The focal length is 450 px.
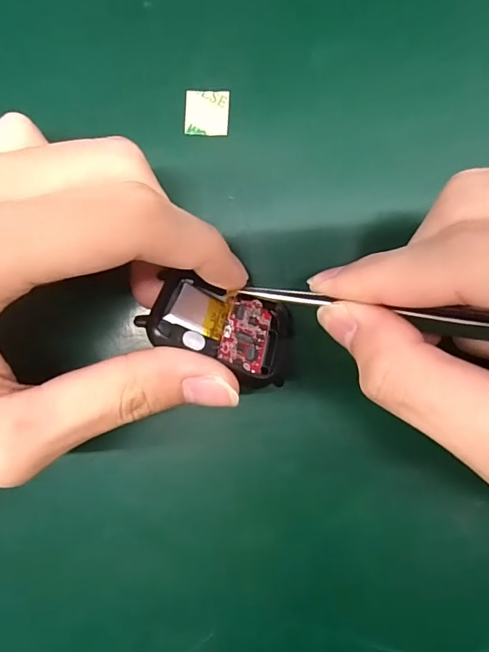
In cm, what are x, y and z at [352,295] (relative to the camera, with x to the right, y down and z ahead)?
(3.1, -0.9, 13.3)

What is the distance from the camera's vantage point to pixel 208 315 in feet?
0.48

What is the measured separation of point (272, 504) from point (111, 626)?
7.9 cm

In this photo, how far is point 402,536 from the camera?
0.16 meters

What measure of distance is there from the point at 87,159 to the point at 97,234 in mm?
29

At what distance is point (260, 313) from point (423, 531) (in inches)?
3.84

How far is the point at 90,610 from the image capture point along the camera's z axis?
0.17 metres

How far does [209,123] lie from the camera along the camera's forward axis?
16.2 cm

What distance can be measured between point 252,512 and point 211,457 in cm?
2.6

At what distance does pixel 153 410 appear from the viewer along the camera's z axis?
13.0 centimetres

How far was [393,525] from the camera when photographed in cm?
16.4

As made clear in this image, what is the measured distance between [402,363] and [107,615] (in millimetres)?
149

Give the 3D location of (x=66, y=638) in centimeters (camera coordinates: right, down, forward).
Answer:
(-7.0, 12.3, 17.4)

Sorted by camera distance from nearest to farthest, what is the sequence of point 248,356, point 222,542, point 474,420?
point 474,420 → point 248,356 → point 222,542

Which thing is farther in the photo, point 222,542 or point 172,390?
point 222,542

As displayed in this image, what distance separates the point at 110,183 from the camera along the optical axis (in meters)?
0.11

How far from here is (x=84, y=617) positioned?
17.3 centimetres

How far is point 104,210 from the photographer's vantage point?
0.343 ft

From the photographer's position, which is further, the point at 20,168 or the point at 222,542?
the point at 222,542

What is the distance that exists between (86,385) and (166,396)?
0.02 metres

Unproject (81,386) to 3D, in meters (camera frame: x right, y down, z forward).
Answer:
(-0.045, 0.017, 0.123)

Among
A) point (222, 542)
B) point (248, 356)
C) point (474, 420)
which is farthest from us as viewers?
point (222, 542)

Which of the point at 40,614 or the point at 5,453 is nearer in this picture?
the point at 5,453
